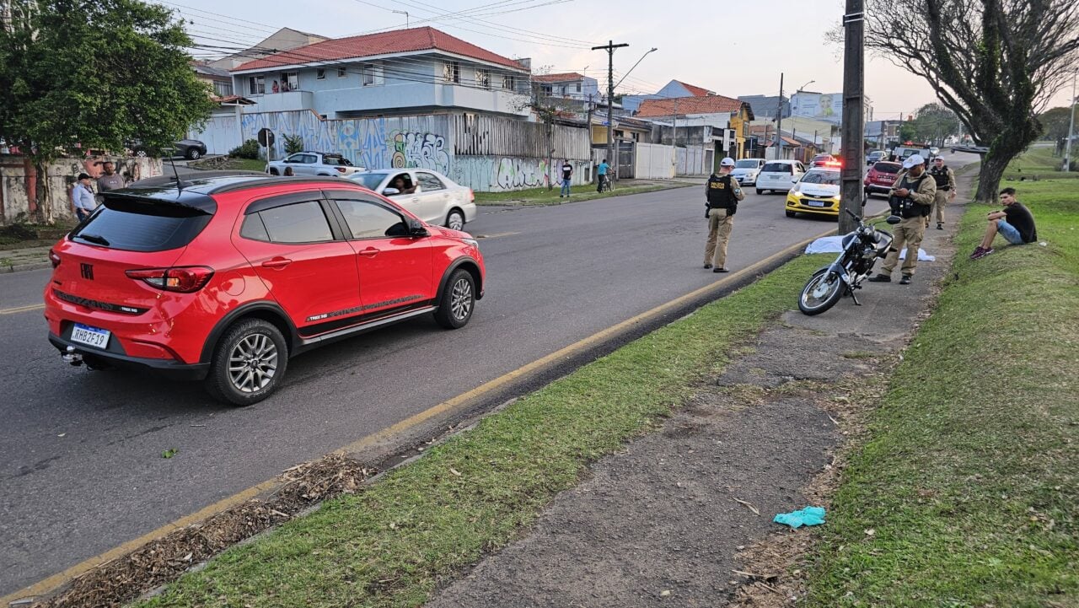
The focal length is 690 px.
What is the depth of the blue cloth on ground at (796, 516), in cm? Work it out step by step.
Edge pixels: (772, 521), (825, 513)
Physical size ≈ 28.1 cm
Size in pixels = √((825 − 772)² + (521 − 513)²) = 54 px
Distance = focal length × physical size ÷ size in pixels = 690 × 28.1 ÷ 54 = 359.1 cm
